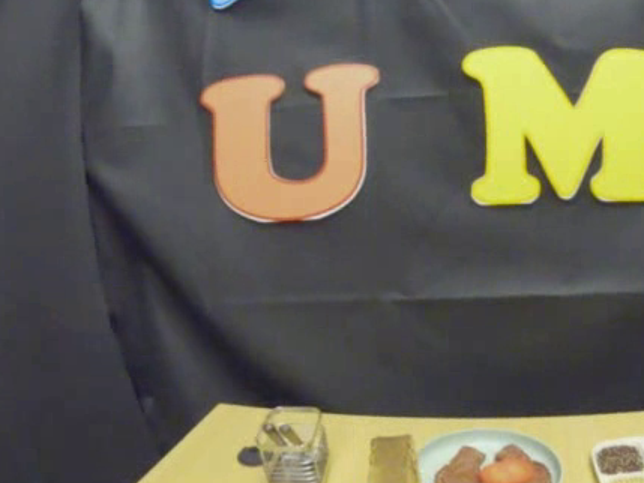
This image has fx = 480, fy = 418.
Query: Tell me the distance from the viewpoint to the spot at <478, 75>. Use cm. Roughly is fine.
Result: 75 cm, roughly.
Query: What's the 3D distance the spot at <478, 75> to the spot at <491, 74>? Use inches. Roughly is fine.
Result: About 1 in.
